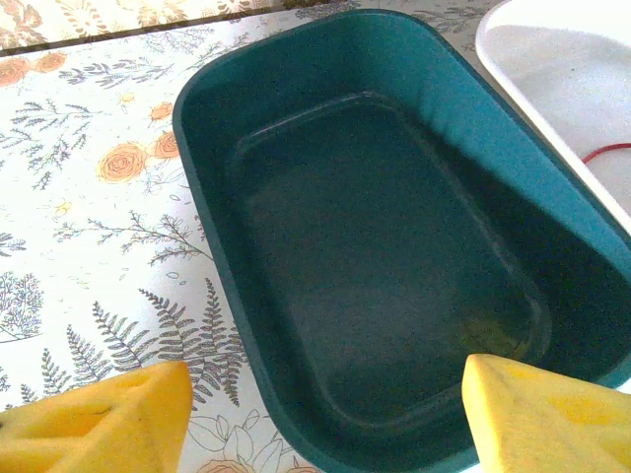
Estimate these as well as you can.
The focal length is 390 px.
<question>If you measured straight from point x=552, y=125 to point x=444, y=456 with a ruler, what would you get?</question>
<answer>Roughly 23.6 cm.</answer>
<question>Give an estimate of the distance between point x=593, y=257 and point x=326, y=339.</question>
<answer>Roughly 13.5 cm.</answer>
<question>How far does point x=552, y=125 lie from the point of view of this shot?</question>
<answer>Roughly 26.5 cm.</answer>
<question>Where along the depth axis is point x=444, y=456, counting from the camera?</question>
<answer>Roughly 13.1 cm.</answer>
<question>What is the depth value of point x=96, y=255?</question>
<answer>Roughly 25.5 cm.</answer>
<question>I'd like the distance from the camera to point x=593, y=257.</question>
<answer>Roughly 17.1 cm.</answer>
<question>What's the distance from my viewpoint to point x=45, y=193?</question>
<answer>Roughly 28.4 cm.</answer>
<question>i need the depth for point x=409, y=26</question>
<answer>Roughly 23.2 cm.</answer>
